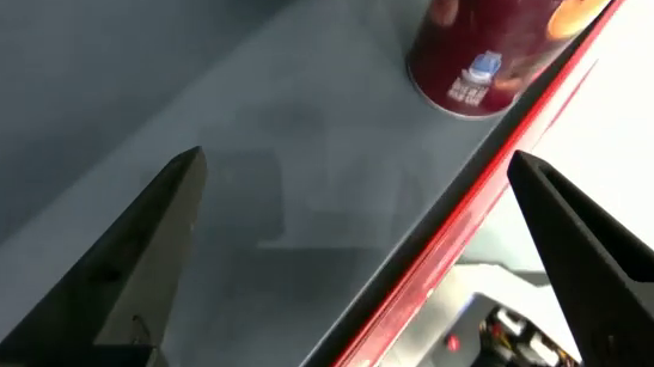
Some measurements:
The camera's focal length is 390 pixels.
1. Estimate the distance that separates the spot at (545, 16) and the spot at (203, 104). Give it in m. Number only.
0.159
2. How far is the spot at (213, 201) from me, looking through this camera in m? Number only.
0.186
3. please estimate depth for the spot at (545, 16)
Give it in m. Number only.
0.140
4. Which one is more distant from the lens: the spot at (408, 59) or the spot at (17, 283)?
spot at (408, 59)
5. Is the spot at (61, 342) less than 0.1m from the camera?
yep
